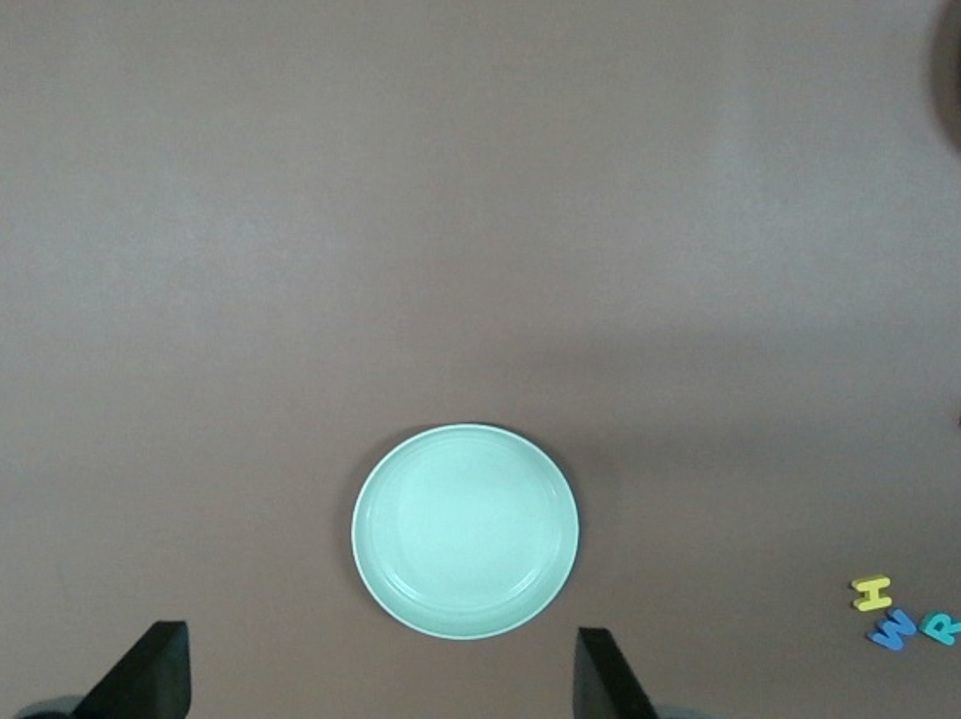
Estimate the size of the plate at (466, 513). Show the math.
Actual size ≈ 19.8 cm
Edge pixels: (353, 531), (578, 531)
Apparent size = 578 - 353 = 225 px
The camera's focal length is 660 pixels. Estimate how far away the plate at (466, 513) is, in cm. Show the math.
Depth = focal length * actual size / apparent size = 660 * 19.8 / 225 = 58.1 cm
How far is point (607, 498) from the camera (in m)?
0.599
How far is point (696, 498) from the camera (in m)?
0.602
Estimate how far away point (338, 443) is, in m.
0.581
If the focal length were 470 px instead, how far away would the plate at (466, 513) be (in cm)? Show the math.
Depth = focal length * actual size / apparent size = 470 * 19.8 / 225 = 41.4 cm
